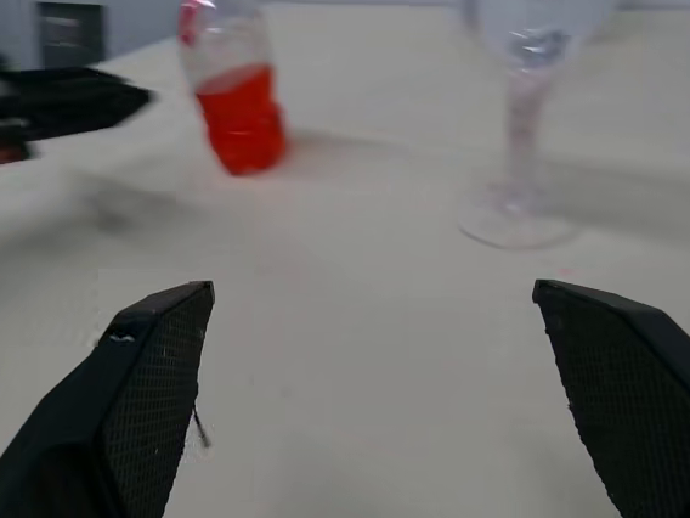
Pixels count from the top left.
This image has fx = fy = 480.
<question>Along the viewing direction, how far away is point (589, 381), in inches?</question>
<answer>3.4 inches from the camera.</answer>
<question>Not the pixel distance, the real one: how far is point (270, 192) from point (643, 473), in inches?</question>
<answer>Around 11.8 inches.</answer>
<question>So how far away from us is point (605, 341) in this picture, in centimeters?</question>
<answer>Estimated at 8.1 centimeters.</answer>
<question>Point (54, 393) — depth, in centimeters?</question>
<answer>6.1 centimeters or so.</answer>
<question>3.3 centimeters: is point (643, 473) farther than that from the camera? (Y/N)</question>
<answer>Y.</answer>
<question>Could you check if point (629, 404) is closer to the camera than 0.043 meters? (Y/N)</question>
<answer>N.</answer>
